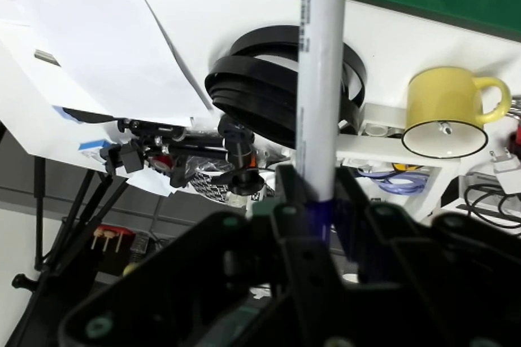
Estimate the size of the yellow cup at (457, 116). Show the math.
Physical span ≈ 11.1 cm
Endpoints: (452, 157), (463, 69)
Apparent span = √((463 - 452)² + (157 - 69)²) = 89 px
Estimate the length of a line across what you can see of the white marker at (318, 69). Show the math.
Physical span ≈ 1.4 cm
Endpoints: (299, 69), (341, 71)
Apparent span = √((341 - 299)² + (71 - 69)²) = 42 px
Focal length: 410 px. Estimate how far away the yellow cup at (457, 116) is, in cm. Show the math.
Distance = focal length × physical span / apparent span = 410 × 11.1 / 89 = 51.1 cm
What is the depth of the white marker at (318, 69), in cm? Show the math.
Distance = focal length × physical span / apparent span = 410 × 1.4 / 42 = 13.7 cm
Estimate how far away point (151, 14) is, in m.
0.537
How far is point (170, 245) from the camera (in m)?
0.108
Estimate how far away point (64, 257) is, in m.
1.177
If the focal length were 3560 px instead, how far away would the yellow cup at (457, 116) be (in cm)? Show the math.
Distance = focal length × physical span / apparent span = 3560 × 11.1 / 89 = 444.0 cm
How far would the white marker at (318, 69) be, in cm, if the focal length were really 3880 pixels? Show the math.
Distance = focal length × physical span / apparent span = 3880 × 1.4 / 42 = 129.3 cm
